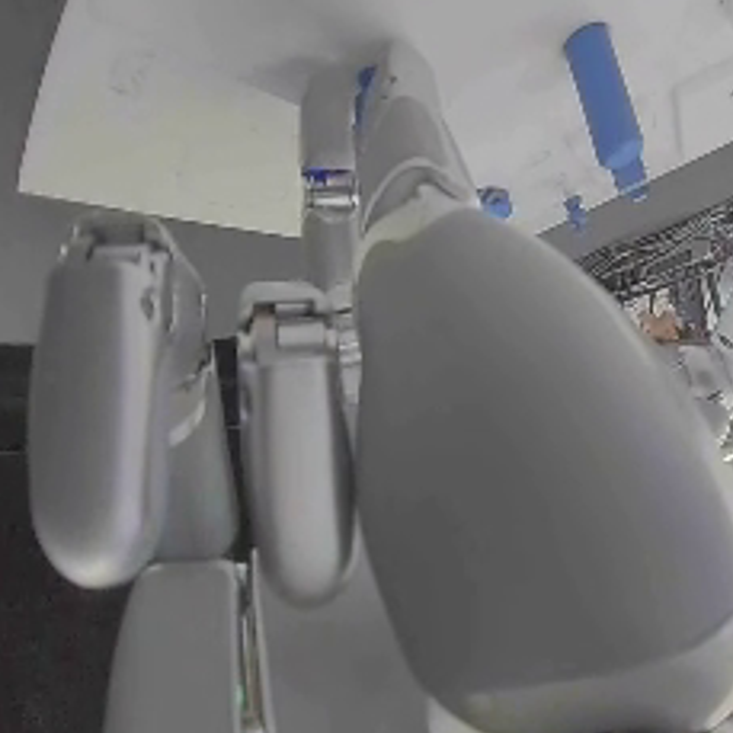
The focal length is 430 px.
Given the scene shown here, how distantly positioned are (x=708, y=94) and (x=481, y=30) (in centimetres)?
16.4

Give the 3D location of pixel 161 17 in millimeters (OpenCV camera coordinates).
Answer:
(-59, -68, 94)

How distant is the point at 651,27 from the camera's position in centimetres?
11.7

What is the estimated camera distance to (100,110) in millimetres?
125

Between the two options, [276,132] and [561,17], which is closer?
[561,17]

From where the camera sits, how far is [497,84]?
147 mm

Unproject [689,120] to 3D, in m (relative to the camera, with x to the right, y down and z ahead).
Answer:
(0.196, -0.115, 0.194)

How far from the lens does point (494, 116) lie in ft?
0.557

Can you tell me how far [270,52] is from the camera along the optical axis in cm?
11.5

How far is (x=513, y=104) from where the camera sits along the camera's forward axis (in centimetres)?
16.2

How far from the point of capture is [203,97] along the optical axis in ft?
0.428

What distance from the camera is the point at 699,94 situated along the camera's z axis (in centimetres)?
16.5

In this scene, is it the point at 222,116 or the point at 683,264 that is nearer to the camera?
the point at 222,116

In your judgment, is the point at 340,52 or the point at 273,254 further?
the point at 273,254

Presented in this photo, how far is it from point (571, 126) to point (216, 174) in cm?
17.6

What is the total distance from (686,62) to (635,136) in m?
0.091

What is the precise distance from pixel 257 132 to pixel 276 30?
5.3 cm
